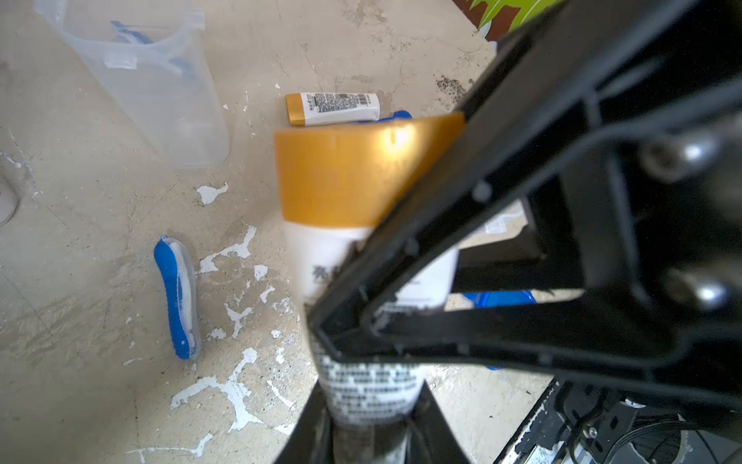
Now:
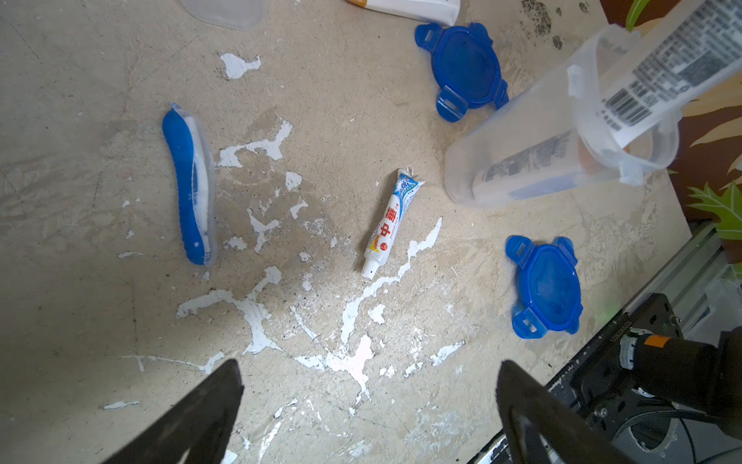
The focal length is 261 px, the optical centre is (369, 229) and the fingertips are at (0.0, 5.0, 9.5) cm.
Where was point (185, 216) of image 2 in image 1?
[173, 321]
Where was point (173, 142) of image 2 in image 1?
[162, 265]
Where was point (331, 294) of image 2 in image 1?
[302, 363]
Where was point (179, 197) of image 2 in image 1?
[168, 306]
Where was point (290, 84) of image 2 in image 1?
[252, 197]
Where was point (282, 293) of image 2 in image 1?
[259, 370]
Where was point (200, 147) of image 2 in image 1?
[183, 263]
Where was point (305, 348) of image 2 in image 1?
[283, 417]
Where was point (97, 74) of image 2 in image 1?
[106, 226]
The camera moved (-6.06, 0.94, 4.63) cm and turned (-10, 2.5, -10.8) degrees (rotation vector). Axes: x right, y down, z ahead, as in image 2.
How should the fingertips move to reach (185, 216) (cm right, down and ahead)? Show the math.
In image 1: (173, 321)
Lens distortion: small
Without the rotation = (173, 321) rotated by (10, -2.5, 10.8) degrees = (152, 236)
Parallax in x = 152 - 185 = -33 px
Pixels from centre = 152 - 369 = -217 px
Depth = (focal length * move right - pixels from centre * move ahead) / parallax = (261 * (-6.06) - (-217) * 4.63) / (-33) = (-1581.66 - (-1004.71)) / (-33) = -576.95 / (-33) = 17.5 cm
Right of the camera = (x - centre x) * depth / focal length = (185 - 369) * 17.5 / 261 = -12.3 cm
Down from the camera = (y - centre y) * depth / focal length = (216 - 229) * 17.5 / 261 = -0.9 cm
Offset = (right, down, depth) - fingertips = (-12.3, -0.9, 17.5) - (0.0, 5.0, 9.5) = (-12.3, -5.9, 8.0) cm
Between the fingers? no
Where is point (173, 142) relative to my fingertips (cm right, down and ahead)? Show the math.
In image 1: (162, 265)
Lens distortion: small, but non-square pixels can throw off triangulation
Depth by eye: about 17.9 cm
Right of the camera: about -13.5 cm
Down from the camera: about -5.6 cm
Offset = (right, down, depth) - fingertips = (-13.5, -5.6, 17.9) - (0.0, 5.0, 9.5) = (-13.5, -10.6, 8.4) cm
Between the fingers? no
